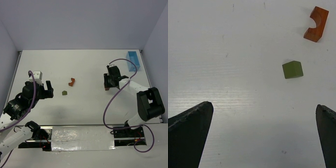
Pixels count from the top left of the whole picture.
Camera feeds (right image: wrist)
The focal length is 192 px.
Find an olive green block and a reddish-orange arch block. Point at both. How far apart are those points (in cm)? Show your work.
Olive green block: at (292, 69), depth ≈ 36.6 cm
Reddish-orange arch block: at (318, 24), depth ≈ 38.5 cm
Difference in the image plane ≈ 10.8 cm
Depth difference = 38.5 - 36.6 = 1.9 cm
Straight-line distance = sqrt(difference in the image plane^2 + depth difference^2) = sqrt(10.8^2 + 1.9^2) = 11.0 cm
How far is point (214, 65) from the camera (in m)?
0.362
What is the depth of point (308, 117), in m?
0.371
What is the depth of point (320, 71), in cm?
39.0
